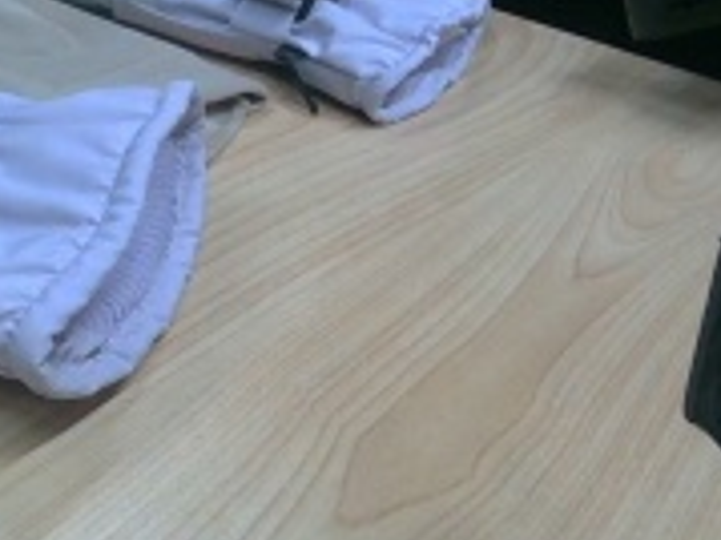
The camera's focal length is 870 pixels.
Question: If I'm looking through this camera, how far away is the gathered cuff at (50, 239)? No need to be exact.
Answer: 17 centimetres

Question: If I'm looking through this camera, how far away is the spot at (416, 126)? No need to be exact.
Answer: 34 centimetres

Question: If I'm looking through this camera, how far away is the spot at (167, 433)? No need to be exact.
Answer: 18 centimetres

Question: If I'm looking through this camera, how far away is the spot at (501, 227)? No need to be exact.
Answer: 29 centimetres

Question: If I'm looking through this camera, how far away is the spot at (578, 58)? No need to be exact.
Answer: 45 centimetres

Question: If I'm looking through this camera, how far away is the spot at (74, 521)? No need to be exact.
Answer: 15 centimetres

